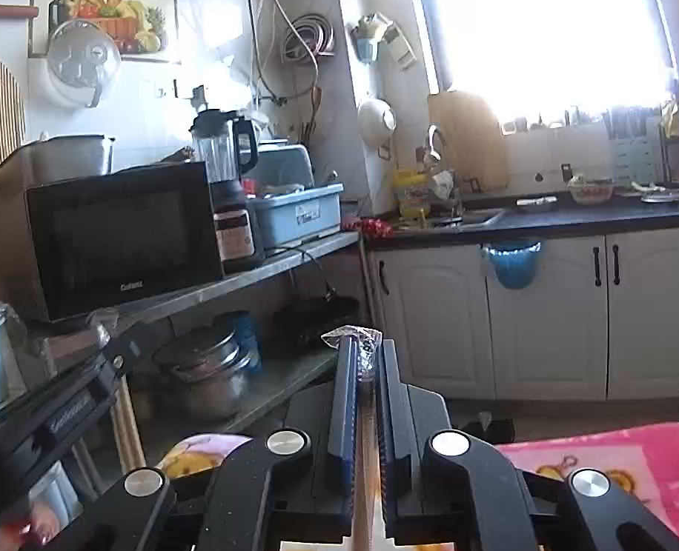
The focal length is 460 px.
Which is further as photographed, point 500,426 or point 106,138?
point 500,426

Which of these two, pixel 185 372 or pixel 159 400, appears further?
pixel 159 400

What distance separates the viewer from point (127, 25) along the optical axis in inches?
47.40

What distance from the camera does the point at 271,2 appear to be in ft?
5.387

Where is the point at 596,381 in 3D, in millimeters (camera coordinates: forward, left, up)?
(1342, -863, -377)

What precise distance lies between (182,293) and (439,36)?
68.27 inches

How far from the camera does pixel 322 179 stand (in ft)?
6.411

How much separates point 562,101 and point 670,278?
3.187 feet

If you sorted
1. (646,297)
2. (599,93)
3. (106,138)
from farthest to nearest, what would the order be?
(599,93) > (646,297) > (106,138)

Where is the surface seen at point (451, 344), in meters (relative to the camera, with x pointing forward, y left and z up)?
(1.589, -0.400, -0.249)

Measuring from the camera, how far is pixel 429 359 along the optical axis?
5.444 feet

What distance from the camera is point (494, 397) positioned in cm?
156.6

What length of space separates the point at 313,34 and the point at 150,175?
1206mm

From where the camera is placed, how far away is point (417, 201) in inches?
75.37

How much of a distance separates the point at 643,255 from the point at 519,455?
0.950m

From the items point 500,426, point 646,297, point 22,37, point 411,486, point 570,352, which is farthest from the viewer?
point 500,426

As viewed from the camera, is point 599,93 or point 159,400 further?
point 599,93

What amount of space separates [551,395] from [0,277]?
5.661 feet

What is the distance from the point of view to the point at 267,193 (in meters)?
1.452

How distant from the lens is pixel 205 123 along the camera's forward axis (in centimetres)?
114.8

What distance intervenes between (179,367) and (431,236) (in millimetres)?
922

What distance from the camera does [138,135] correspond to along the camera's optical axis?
1.284 meters

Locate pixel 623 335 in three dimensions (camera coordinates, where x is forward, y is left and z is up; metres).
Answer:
(1.249, -0.902, -0.208)
